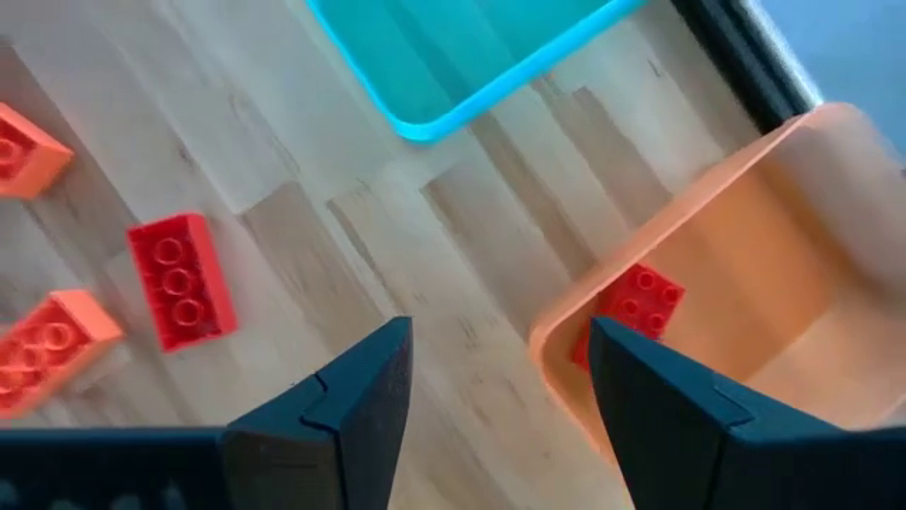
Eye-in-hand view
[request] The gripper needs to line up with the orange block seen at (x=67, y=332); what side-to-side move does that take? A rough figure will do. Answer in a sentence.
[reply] To line the gripper up with the orange block seen at (x=67, y=332), it needs to move 21 centimetres left.
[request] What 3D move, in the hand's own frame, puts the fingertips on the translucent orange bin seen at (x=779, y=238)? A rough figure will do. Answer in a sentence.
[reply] In the end effector's own frame, reaching the translucent orange bin seen at (x=779, y=238) takes a move of 18 centimetres right, 3 centimetres down and 16 centimetres forward.
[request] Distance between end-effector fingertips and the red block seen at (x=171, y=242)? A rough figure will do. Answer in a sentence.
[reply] The gap from the gripper tips to the red block seen at (x=171, y=242) is around 20 centimetres.
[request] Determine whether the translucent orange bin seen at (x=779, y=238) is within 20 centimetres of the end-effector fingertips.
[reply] no
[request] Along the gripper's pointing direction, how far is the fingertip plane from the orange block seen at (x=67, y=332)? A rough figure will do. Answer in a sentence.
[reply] Along where the gripper points, the separation between its tips and the orange block seen at (x=67, y=332) is 10 centimetres.
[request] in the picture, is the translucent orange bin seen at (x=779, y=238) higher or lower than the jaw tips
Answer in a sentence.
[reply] In the picture, the translucent orange bin seen at (x=779, y=238) appears higher than the jaw tips.
